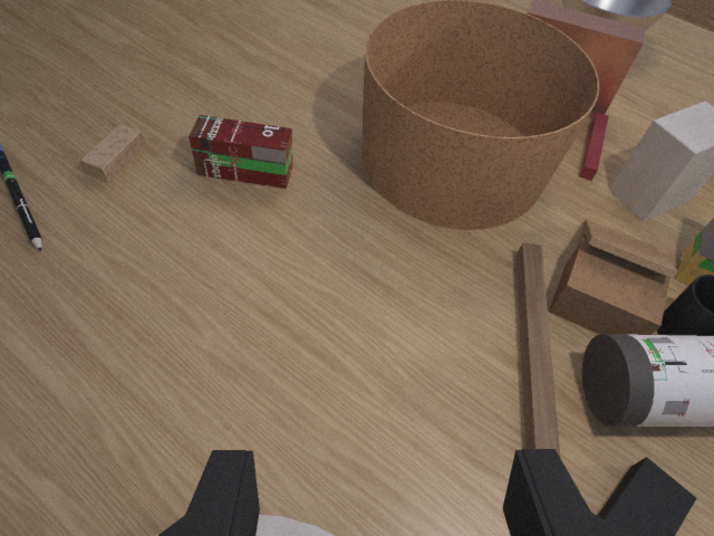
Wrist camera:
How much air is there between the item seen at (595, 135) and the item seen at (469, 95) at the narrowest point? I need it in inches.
1.3 inches

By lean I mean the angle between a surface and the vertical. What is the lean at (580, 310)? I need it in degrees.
0 degrees

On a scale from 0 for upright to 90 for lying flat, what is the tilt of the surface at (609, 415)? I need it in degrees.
0 degrees

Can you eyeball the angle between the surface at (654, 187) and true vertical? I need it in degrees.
0 degrees

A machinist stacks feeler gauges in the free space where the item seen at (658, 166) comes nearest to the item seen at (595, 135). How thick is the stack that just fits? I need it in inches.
0.7 inches

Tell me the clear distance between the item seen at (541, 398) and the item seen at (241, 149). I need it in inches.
7.9 inches

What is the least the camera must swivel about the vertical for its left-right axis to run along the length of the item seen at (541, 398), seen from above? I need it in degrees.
82 degrees

